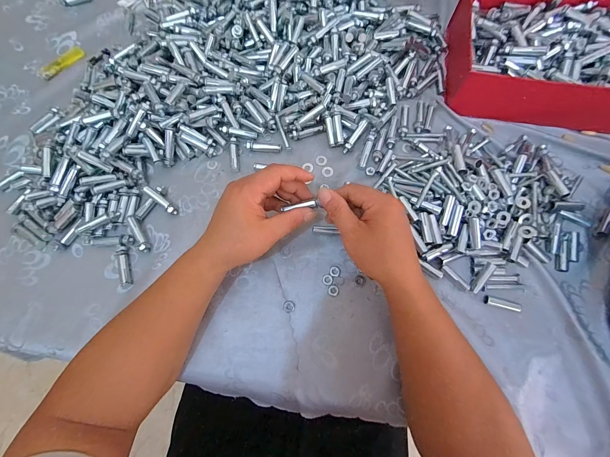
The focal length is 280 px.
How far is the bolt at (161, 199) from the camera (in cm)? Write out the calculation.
Edges: (147, 185), (173, 214)
Real size ≈ 5.3 cm
Size in pixels = √((173 - 147)² + (214 - 185)²) = 39 px
Depth = focal length × real size / size in pixels = 280 × 5.3 / 39 = 38.1 cm
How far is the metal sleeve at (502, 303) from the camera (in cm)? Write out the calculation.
Edges: (483, 299), (522, 309)
Real size ≈ 4.8 cm
Size in pixels = √((522 - 483)² + (309 - 299)²) = 40 px
Depth = focal length × real size / size in pixels = 280 × 4.8 / 40 = 33.6 cm
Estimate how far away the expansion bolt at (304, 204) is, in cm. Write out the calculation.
Edges: (280, 209), (318, 202)
Real size ≈ 4.4 cm
Size in pixels = √((318 - 280)² + (209 - 202)²) = 39 px
Depth = focal length × real size / size in pixels = 280 × 4.4 / 39 = 31.6 cm
